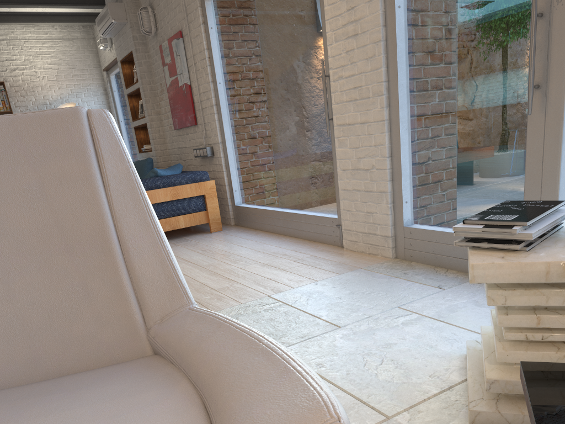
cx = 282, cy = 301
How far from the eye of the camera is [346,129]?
331 centimetres

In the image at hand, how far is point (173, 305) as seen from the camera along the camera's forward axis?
1147mm

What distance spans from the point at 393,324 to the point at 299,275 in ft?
3.50

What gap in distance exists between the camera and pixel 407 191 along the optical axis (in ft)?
10.1

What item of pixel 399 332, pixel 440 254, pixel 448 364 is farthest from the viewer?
pixel 440 254

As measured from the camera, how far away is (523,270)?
4.01ft

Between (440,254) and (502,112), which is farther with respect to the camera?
(440,254)

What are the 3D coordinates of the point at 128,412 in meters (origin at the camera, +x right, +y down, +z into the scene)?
(-0.28, 0.20, 0.87)

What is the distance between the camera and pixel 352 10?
297cm

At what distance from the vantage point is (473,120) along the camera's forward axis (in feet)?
8.42

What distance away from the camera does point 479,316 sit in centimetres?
218

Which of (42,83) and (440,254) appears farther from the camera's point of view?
(42,83)

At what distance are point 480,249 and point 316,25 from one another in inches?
109

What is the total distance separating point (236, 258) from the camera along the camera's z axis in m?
3.86

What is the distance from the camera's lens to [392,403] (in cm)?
159

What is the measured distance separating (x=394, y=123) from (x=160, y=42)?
4.07 meters

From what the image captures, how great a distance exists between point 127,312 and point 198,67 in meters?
4.65

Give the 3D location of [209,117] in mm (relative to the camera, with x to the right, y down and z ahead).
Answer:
(-775, -1961, 5135)

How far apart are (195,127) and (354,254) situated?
3052 millimetres

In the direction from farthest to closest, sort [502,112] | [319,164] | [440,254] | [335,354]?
[319,164], [440,254], [502,112], [335,354]

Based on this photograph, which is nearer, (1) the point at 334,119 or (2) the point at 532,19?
(2) the point at 532,19

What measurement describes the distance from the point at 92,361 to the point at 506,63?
2331mm

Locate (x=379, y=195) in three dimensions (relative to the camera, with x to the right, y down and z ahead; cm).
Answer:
(64, -70, 320)
